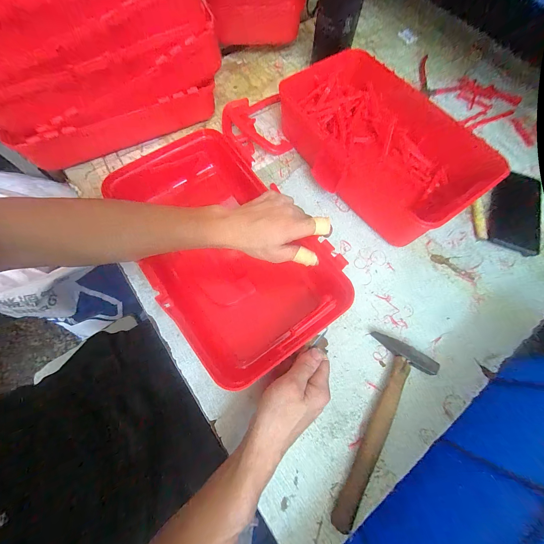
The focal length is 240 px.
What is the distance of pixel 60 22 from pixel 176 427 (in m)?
0.55

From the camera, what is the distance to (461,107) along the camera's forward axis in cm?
52.5

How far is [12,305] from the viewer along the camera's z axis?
1.437ft

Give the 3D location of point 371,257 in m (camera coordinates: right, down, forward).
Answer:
(0.163, -0.023, 0.401)

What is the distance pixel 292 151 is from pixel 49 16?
0.36 m

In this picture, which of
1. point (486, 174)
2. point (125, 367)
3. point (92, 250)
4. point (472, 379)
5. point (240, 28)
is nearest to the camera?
point (92, 250)

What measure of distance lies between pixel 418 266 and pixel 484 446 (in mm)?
244

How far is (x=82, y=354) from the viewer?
16.73 inches

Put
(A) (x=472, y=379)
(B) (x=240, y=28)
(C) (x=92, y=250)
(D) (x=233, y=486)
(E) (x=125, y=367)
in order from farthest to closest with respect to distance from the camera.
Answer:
(B) (x=240, y=28) > (E) (x=125, y=367) > (A) (x=472, y=379) > (C) (x=92, y=250) > (D) (x=233, y=486)

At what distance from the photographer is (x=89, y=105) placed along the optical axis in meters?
0.37

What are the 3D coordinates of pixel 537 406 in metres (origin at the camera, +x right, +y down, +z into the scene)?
(0.338, 0.171, 0.311)

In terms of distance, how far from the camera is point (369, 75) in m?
0.45

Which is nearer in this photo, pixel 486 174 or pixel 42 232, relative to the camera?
pixel 42 232

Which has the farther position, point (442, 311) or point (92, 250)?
point (442, 311)

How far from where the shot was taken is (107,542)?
0.28m

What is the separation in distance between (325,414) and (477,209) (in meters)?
0.42

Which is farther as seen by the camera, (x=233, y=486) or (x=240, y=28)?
(x=240, y=28)

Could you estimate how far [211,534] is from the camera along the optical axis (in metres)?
0.22

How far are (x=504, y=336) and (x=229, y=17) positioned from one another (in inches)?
30.37

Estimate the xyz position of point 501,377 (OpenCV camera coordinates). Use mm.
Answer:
(354, 164, 378)

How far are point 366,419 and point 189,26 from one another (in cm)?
58.6

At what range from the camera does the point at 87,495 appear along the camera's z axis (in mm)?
303

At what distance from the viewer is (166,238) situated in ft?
0.96
